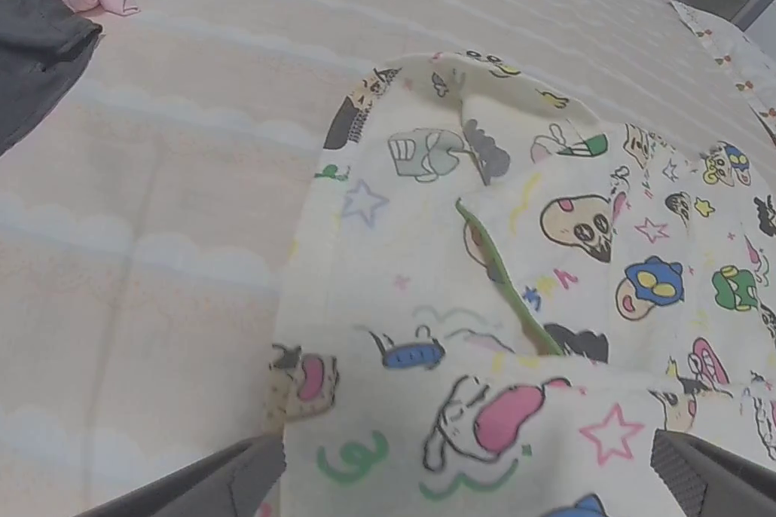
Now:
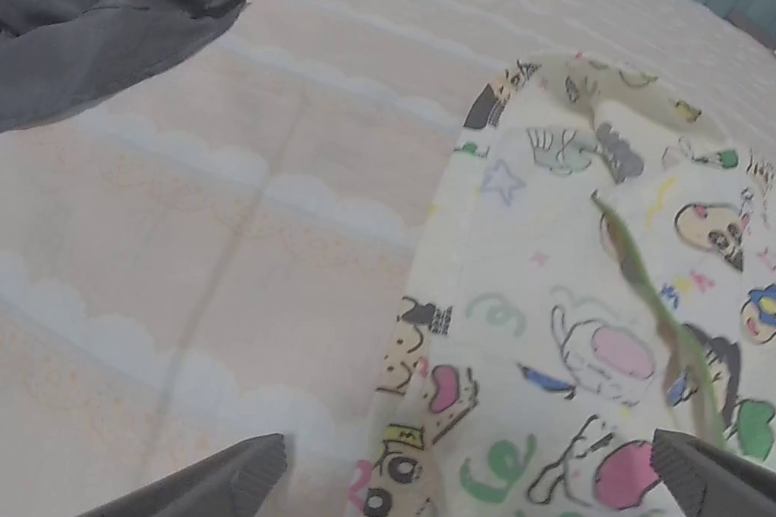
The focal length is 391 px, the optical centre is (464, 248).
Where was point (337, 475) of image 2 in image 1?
hidden
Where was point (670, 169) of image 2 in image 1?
[536, 164]
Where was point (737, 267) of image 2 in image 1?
[604, 258]
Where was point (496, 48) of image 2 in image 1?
[361, 46]
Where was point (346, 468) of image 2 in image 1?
hidden
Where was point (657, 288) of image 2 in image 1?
[519, 292]
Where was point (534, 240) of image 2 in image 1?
[397, 261]
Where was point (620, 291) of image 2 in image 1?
[486, 296]
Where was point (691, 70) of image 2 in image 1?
[577, 35]
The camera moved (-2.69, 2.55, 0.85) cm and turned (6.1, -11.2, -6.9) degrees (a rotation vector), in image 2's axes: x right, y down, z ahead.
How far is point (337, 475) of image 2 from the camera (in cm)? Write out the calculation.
Same point in image 1: hidden, so can't triangulate
Depth ≈ 9.5 cm
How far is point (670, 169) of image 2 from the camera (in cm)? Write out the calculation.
Same point in image 1: (536, 164)
Lens distortion: too large to triangulate
Depth ≈ 19.5 cm
